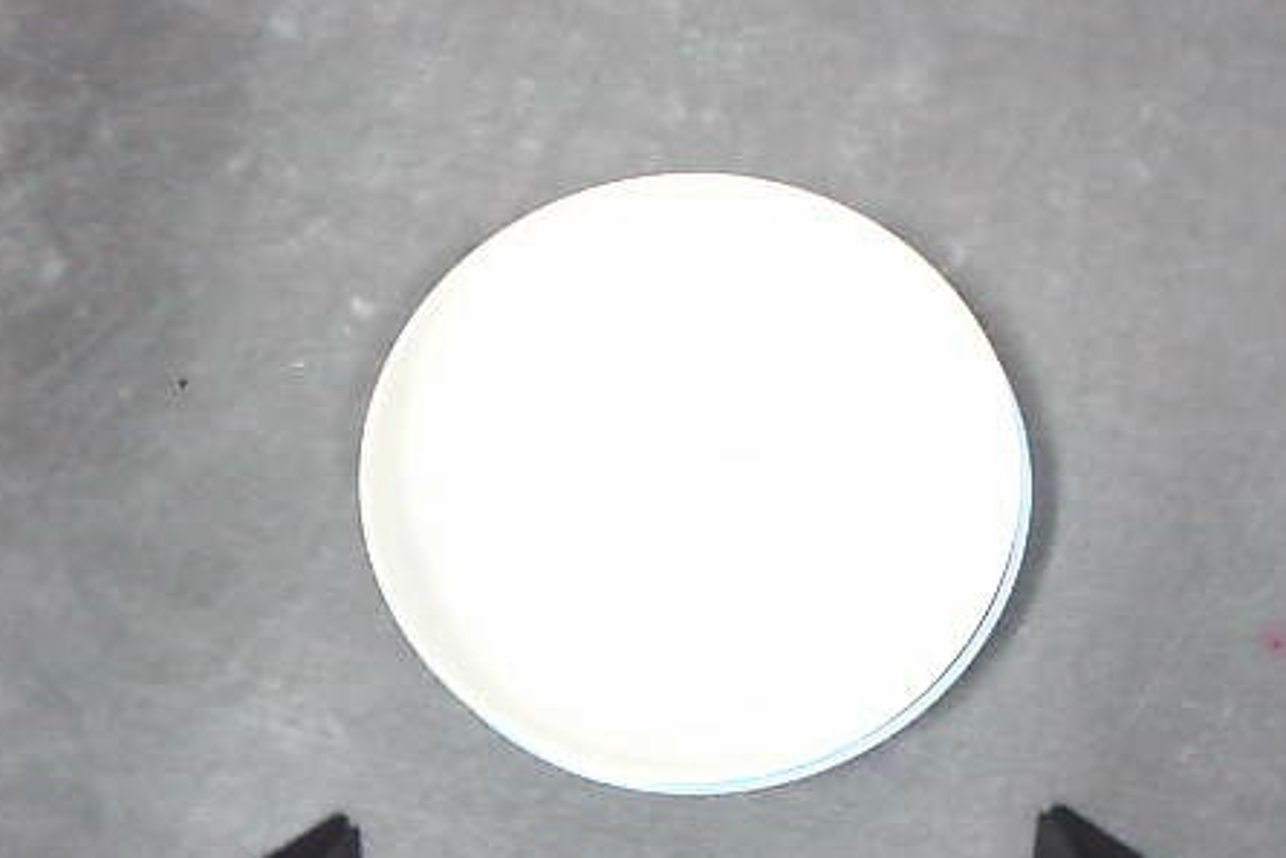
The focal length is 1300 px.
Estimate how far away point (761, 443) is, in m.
0.429
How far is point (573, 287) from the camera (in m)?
0.449
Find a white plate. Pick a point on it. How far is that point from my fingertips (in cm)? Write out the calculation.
Where the fingertips would meet: at (706, 855), depth ≈ 12.3 cm
White plate: at (695, 475), depth ≈ 42.7 cm
Forward = object depth − fingertip depth = 42.7 − 12.3 = 30.4 cm
Right of the fingertips ≈ -0.1 cm
Down from the fingertips ≈ -5.2 cm
Distance = √(forward² + right² + down²) = √(30.4² + (-0.1)² + (-5.2)²) = 30.8 cm
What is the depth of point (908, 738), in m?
0.388
